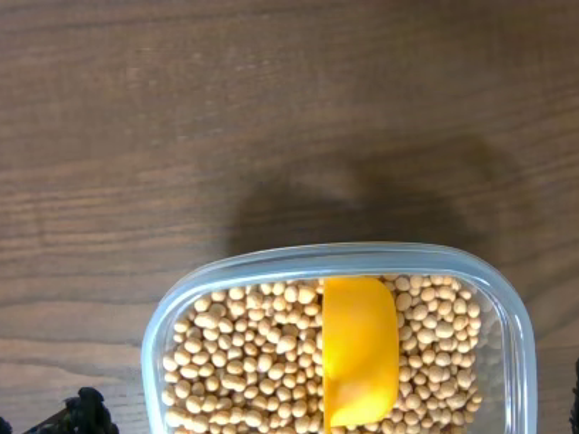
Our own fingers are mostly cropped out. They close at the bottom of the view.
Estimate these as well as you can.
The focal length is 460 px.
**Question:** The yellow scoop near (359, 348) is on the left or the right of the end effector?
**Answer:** Right.

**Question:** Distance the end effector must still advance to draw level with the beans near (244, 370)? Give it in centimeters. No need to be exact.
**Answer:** 9 centimeters.

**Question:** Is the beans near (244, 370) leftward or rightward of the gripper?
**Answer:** Left.

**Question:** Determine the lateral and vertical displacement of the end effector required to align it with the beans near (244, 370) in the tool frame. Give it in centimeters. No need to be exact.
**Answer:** Left 4 centimeters, down 6 centimeters.

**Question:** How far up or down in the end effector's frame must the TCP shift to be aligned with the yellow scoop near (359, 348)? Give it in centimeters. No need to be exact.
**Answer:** Down 5 centimeters.

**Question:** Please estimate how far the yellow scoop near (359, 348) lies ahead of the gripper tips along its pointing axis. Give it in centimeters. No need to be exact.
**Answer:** 9 centimeters.

